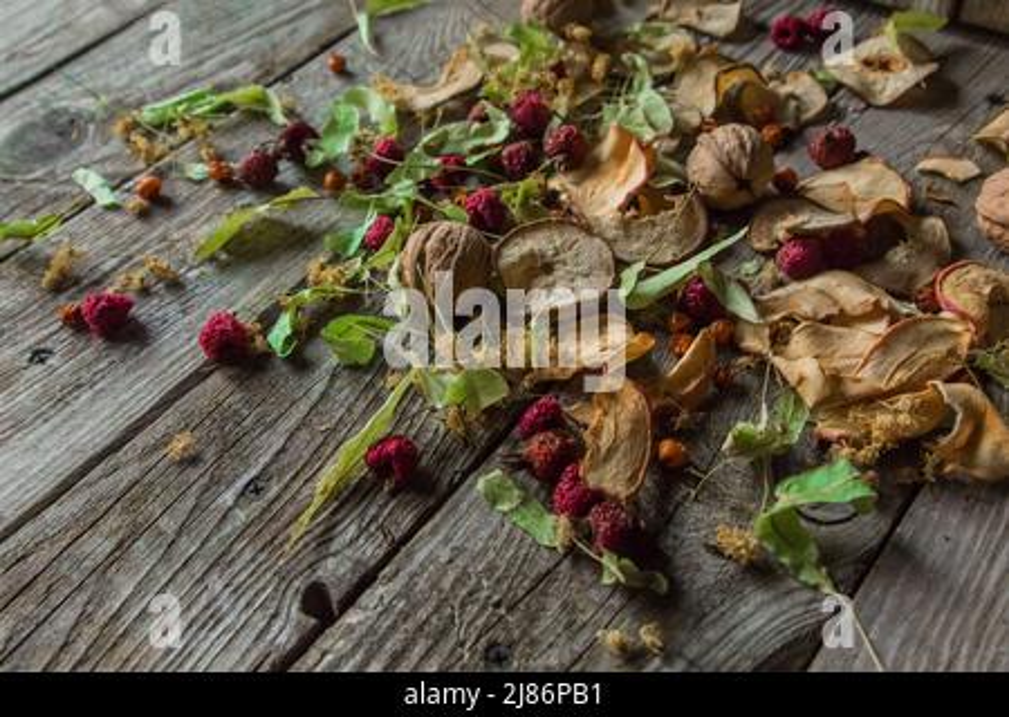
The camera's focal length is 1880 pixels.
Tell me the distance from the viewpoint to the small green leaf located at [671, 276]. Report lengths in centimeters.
76.3 centimeters.
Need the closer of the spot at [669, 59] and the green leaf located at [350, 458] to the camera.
The green leaf located at [350, 458].
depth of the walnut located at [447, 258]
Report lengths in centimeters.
76.6 centimeters.
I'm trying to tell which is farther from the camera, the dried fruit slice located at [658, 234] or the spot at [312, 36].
The spot at [312, 36].
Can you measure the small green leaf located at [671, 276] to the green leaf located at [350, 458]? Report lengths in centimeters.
15.1 centimeters.
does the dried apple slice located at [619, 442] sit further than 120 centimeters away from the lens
No.
